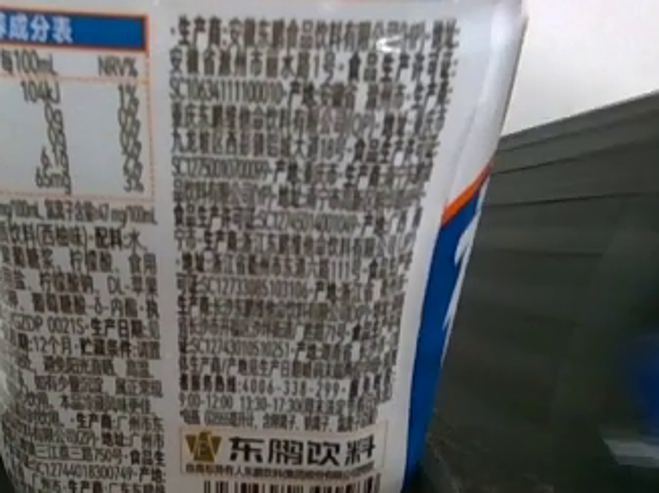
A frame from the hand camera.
Depth reading at the point at (158, 447)?

3.6 in

What is the depth value of the point at (342, 277)?

3.2 in

Which one's further back, the point at (439, 138) or the point at (653, 338)?

the point at (653, 338)

How far does the camera sit from the point at (207, 384)?

3.4 in

